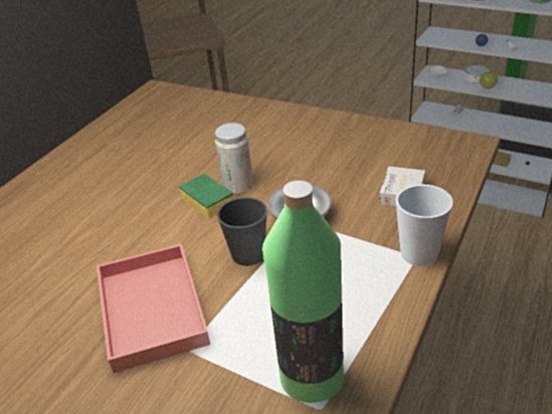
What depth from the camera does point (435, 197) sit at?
3.154 feet

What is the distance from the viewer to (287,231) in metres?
0.642

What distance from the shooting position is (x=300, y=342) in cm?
71.3

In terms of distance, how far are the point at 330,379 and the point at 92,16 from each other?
3.348ft

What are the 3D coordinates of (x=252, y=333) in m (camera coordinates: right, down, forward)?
(-0.034, 0.186, 0.889)

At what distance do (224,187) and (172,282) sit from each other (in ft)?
0.779

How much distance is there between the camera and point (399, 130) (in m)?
1.319

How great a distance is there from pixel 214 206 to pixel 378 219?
29.8 centimetres

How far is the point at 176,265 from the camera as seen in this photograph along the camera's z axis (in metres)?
1.019

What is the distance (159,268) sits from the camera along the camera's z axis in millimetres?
1017

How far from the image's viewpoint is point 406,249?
0.962 metres

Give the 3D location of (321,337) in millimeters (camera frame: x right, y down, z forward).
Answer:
(53, 154, 710)

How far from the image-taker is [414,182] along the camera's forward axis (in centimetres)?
111.2

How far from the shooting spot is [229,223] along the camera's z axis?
101.5 centimetres

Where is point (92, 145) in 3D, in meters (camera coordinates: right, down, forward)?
(-0.408, -0.136, 1.373)
